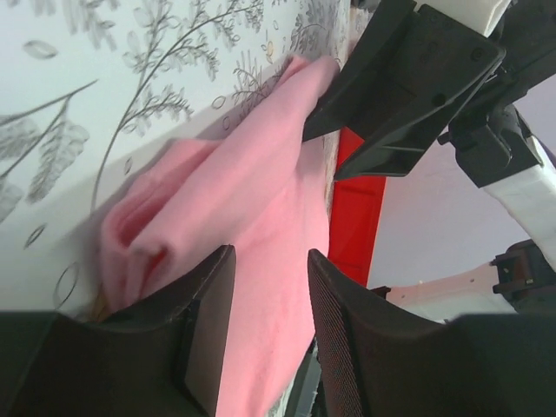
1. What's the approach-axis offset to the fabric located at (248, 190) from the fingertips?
1.8 cm.
